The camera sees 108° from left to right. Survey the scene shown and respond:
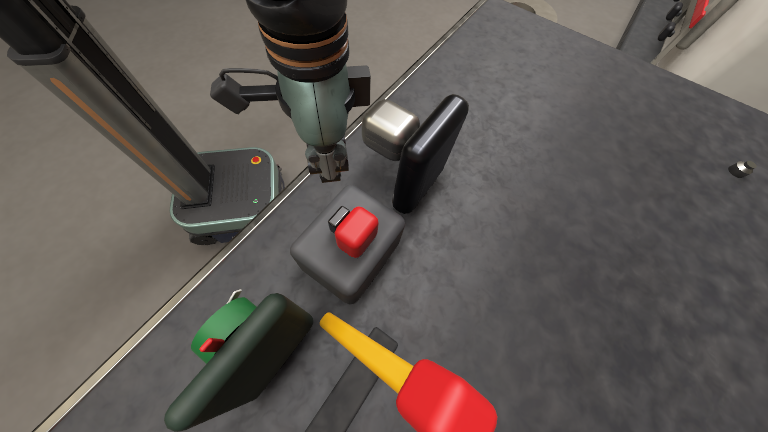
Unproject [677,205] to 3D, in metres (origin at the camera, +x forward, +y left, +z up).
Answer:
(0.774, -0.805, 0.029)

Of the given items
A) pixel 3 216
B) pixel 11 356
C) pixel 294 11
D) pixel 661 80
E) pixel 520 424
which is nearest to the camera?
pixel 294 11

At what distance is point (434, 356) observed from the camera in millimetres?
570

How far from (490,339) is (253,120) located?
187.9 centimetres

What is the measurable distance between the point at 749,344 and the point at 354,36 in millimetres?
2640

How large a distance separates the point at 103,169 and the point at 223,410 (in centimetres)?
193.1

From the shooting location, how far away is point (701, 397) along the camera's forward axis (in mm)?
570

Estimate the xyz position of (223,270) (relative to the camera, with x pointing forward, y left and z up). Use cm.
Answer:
(61.5, 35.0, -11.9)

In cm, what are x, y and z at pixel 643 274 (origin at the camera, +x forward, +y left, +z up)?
(67.8, -62.4, -14.1)

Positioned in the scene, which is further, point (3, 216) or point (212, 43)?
point (212, 43)

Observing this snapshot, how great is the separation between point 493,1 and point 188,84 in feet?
6.447

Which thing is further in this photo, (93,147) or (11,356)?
(93,147)

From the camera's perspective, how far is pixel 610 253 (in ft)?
2.286

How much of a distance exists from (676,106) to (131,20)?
340.8 centimetres

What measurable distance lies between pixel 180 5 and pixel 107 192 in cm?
178.1

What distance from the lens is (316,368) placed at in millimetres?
546

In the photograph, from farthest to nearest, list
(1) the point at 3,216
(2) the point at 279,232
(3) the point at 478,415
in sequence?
(1) the point at 3,216
(2) the point at 279,232
(3) the point at 478,415

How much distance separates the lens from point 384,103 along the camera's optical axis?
24.34 inches

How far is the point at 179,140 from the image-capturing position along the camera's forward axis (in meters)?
1.120

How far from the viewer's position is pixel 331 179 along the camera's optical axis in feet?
0.963

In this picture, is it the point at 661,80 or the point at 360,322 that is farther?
the point at 661,80

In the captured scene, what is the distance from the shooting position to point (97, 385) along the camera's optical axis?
1.683 ft

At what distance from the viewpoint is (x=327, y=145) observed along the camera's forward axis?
243 mm
